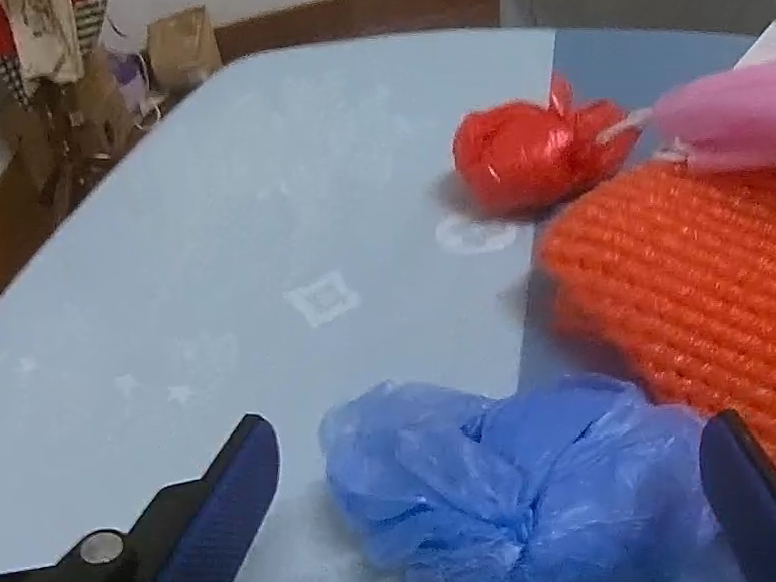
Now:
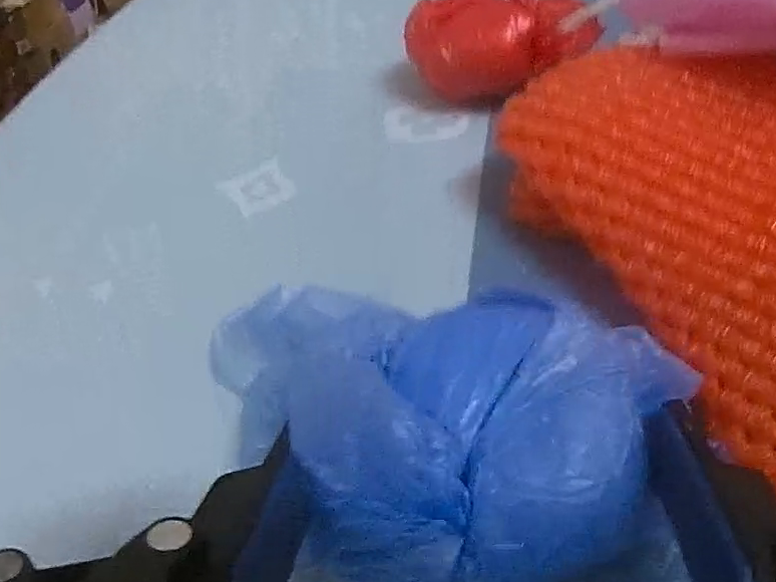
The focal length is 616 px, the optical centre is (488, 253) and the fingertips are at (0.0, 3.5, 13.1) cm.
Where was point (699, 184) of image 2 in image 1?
[724, 298]
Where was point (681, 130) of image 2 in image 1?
[707, 247]
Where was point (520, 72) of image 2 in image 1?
[562, 184]
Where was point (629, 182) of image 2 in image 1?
[660, 300]
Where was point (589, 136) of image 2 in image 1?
[623, 257]
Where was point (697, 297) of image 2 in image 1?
[721, 403]
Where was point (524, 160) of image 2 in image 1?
[566, 278]
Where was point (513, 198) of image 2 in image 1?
[557, 312]
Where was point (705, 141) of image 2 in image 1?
[729, 257]
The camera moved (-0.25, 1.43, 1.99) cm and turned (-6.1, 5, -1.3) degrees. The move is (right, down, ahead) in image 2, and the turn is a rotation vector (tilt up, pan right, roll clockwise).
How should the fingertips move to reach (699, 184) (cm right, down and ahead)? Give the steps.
Same point in image 1: (724, 298)
Lens distortion: too large to triangulate
Depth ≈ 15.5 cm
Right of the camera ≈ 5.6 cm
Down from the camera ≈ -1.8 cm
Offset = (right, down, depth) - fingertips = (5.6, -1.8, 15.5) - (0.0, 3.5, 13.1) = (5.6, -5.3, 2.4) cm
If I closed now, would that point be between the fingertips? no
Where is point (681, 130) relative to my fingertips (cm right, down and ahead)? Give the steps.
Same point in image 1: (707, 247)
Lens distortion: too large to triangulate
Depth ≈ 16.4 cm
Right of the camera ≈ 5.4 cm
Down from the camera ≈ -3.4 cm
Offset = (right, down, depth) - fingertips = (5.4, -3.4, 16.4) - (0.0, 3.5, 13.1) = (5.4, -6.9, 3.3) cm
If I closed now, would that point be between the fingertips? no
